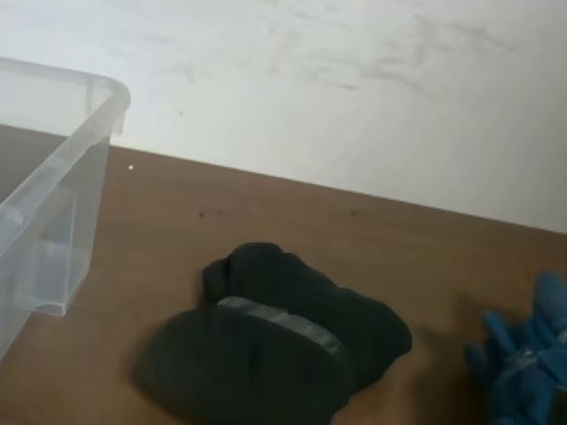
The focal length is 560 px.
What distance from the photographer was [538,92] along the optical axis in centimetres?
61.0

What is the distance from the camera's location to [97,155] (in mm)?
329

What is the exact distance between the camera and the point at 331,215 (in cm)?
58.7

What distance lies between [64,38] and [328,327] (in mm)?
424

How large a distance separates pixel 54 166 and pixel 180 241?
0.235 m

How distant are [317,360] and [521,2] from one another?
1.452 ft

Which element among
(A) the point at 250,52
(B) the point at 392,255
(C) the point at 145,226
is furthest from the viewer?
(A) the point at 250,52

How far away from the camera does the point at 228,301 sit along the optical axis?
0.352 meters

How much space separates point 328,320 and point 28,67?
25.6 cm

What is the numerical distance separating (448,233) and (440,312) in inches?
6.37

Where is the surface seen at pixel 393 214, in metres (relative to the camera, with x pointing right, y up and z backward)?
(0.119, -0.002, -0.627)

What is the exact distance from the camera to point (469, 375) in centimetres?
40.5

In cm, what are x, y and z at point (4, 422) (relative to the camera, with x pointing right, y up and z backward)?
(-14.5, -10.9, -27.5)

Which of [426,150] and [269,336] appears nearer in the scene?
[269,336]

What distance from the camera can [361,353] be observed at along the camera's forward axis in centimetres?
34.4

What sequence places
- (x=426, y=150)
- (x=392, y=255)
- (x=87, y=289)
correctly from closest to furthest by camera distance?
1. (x=87, y=289)
2. (x=392, y=255)
3. (x=426, y=150)

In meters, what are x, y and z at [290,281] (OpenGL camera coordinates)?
(0.004, -0.047, -0.383)

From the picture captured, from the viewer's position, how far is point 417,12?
1.873 ft

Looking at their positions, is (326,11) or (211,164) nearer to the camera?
(326,11)

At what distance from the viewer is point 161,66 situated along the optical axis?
1.924 ft

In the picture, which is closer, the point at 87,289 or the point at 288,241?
the point at 87,289

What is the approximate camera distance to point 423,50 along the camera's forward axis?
58.8 centimetres

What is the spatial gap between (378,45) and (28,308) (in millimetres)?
425
